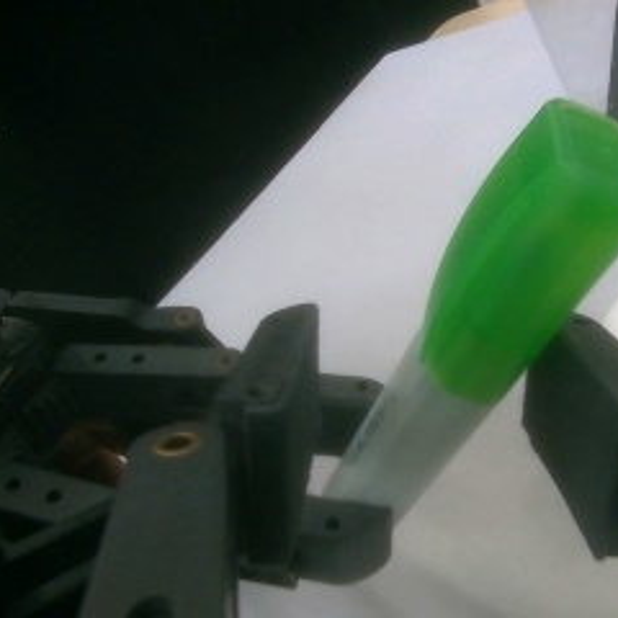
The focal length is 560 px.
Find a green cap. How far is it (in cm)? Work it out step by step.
Location: (565, 202)
Edges: (469, 206), (582, 295)
Span in pixels = sqrt((582 - 469)**2 + (295 - 206)**2) = 144 px
True span ~ 1.8 cm
Depth = focal length * true span / span in pixels = 560 * 1.8 / 144 = 7.0 cm
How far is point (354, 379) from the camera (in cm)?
13.9
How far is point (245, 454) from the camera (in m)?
0.07
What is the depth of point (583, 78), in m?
0.25
